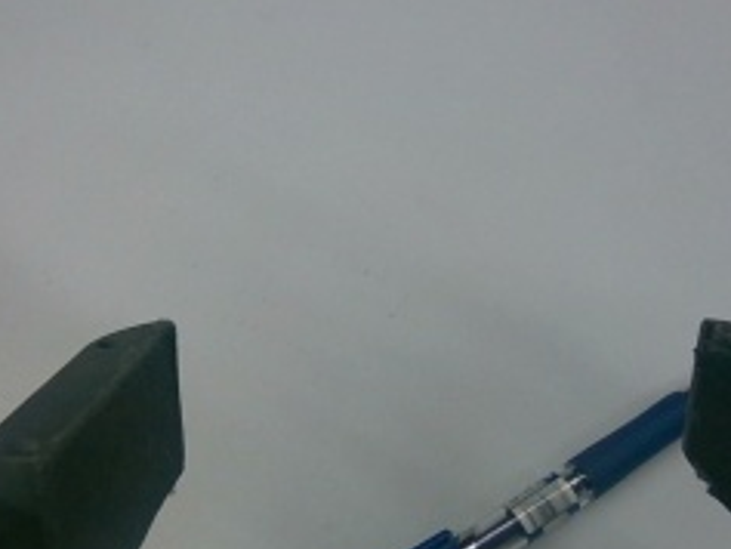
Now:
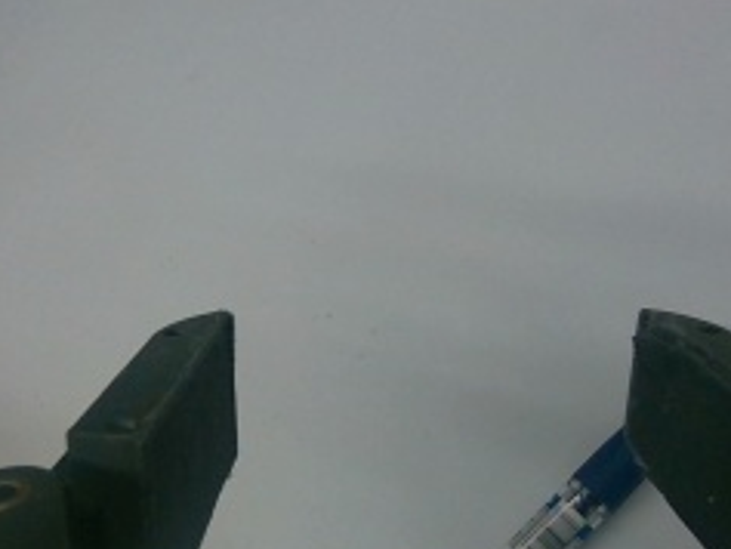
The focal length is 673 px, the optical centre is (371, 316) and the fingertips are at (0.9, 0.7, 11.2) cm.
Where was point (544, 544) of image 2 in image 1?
[541, 512]
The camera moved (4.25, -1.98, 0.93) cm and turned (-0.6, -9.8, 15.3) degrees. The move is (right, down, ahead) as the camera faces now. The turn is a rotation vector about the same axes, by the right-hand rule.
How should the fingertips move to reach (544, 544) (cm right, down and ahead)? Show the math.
Same point in image 1: (541, 512)
Lens distortion: small
With the camera's turn undone = (541, 512) rotated by (0.6, 9.8, -15.3) degrees = (718, 446)
Parallax in x = 718 - 544 = 174 px
Pixels from centre = 718 - 371 = 347 px
Depth = (focal length × move right - pixels from centre × move ahead) / parallax = (673 × 4.25 - 347 × 0.93) / 174 = (2860.25 - 322.71) / 174 = 2537.54 / 174 = 14.6 cm
Right of the camera = (x - centre x) × depth / focal length = (544 - 371) × 14.6 / 673 = 3.8 cm
Down from the camera = (y - centre y) × depth / focal length = (544 - 316) × 14.6 / 673 = 4.9 cm
From the fingertips = (right, down, depth) - fingertips = (3.8, 4.9, 14.6) - (0.9, 0.7, 11.2) = (2.9, 4.2, 3.4) cm
Between the fingers? no
